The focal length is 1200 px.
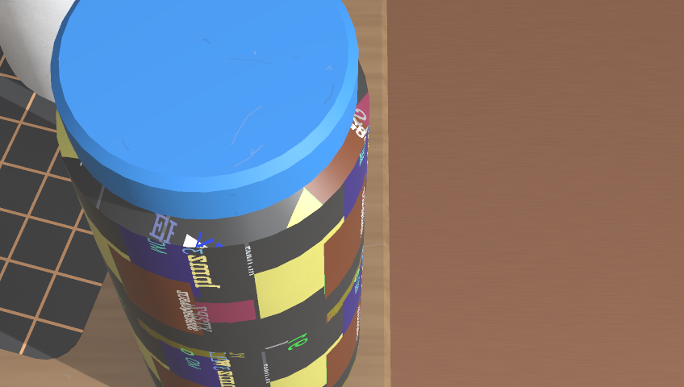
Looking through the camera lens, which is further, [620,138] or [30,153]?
[620,138]

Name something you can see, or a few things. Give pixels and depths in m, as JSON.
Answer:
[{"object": "jar", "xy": [222, 181], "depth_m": 0.218}]

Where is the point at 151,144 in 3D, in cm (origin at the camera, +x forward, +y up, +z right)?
(22.0, 0.9, -3.5)

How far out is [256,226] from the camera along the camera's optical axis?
0.23m

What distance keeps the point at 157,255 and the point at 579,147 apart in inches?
42.33

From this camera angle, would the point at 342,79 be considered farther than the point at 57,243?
No

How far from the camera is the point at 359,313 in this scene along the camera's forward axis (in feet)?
1.09

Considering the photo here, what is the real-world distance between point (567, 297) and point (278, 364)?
0.93 meters

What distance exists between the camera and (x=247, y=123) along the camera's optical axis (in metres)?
0.22

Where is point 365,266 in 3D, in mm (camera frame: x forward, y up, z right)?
(377, -23, 8)

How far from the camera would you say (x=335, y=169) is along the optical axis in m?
0.24

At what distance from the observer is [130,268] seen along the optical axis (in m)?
0.26

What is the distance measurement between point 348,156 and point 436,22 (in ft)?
3.71

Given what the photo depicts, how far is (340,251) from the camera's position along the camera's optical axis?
0.27 metres

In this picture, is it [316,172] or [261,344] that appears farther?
[261,344]

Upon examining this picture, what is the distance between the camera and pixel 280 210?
9.18 inches

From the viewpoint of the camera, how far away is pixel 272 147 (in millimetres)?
220

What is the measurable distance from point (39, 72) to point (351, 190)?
17.9 cm
